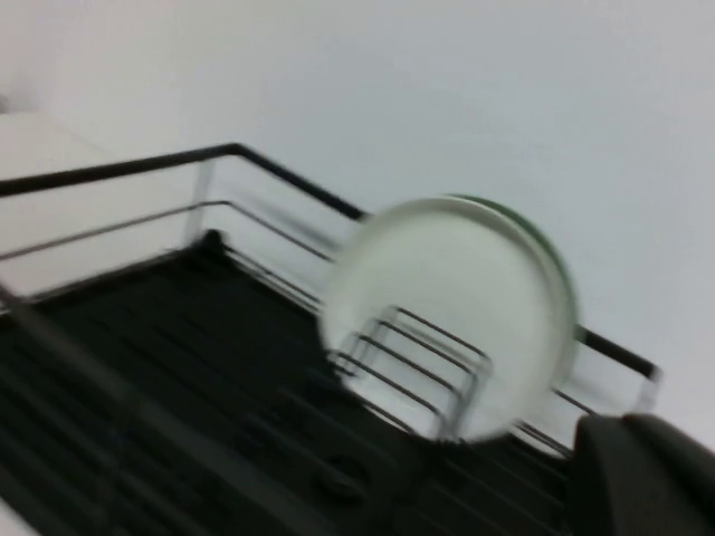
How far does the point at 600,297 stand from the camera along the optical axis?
564mm

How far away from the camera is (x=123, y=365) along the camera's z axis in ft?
1.493

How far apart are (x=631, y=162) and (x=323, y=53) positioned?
0.288 meters

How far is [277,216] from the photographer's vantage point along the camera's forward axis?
2.189 feet

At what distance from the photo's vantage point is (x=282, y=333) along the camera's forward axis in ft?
1.765

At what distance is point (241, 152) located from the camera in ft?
2.038

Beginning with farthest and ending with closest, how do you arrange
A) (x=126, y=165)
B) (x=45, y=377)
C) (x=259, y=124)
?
(x=259, y=124), (x=126, y=165), (x=45, y=377)

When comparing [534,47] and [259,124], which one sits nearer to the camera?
[534,47]

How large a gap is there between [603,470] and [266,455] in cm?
35.2

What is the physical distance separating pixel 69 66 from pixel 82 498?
54.7 centimetres

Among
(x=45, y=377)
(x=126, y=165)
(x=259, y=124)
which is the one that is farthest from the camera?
(x=259, y=124)

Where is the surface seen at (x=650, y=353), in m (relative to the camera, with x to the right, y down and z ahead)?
(0.249, 0.064, 0.557)

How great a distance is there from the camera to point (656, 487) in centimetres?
8.8

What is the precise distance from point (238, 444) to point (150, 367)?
8.6 cm

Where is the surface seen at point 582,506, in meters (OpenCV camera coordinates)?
(0.038, 0.037, 0.110)

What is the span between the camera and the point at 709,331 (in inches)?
20.82

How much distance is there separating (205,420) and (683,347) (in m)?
0.378

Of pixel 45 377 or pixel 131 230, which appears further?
pixel 131 230

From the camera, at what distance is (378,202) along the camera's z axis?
0.647 metres

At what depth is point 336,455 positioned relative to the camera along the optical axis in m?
0.442

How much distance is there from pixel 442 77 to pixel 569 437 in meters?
0.320

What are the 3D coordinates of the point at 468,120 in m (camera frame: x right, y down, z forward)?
(0.103, -0.133, 0.574)

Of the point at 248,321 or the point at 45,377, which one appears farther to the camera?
the point at 248,321
